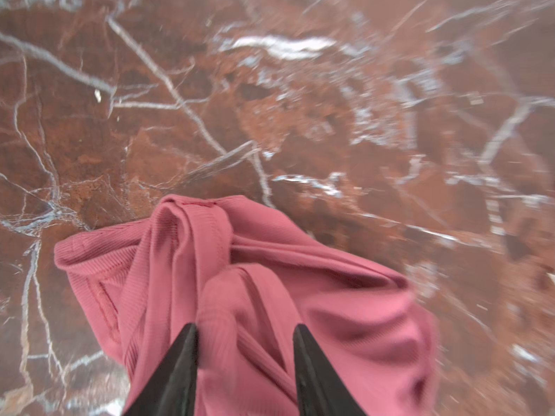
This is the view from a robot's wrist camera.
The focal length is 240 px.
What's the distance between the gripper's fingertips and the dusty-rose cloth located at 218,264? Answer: 48 mm
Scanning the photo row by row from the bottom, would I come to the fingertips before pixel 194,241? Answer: yes
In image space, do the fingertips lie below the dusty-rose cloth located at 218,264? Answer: yes
